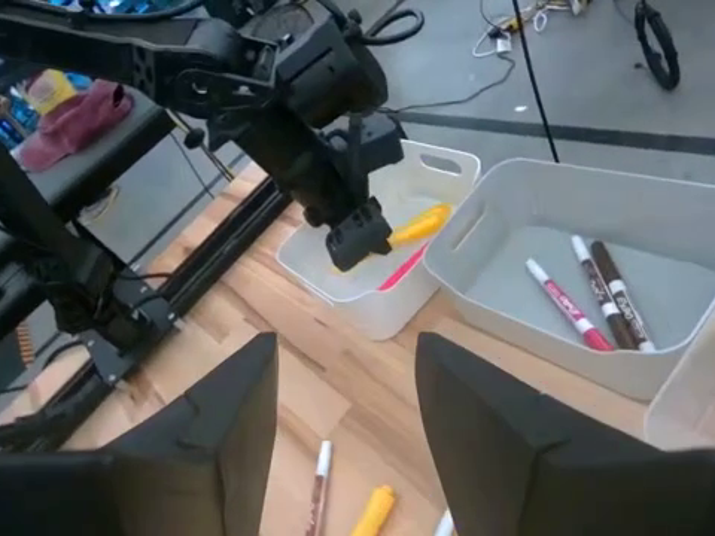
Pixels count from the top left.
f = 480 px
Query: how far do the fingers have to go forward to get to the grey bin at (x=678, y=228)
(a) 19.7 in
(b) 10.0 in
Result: b
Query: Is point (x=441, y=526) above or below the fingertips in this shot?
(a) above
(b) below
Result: b
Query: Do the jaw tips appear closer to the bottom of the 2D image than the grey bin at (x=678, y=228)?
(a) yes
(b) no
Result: a
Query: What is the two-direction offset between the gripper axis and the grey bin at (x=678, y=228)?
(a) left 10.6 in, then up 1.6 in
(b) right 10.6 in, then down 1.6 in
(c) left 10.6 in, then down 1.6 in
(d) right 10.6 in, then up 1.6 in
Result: b
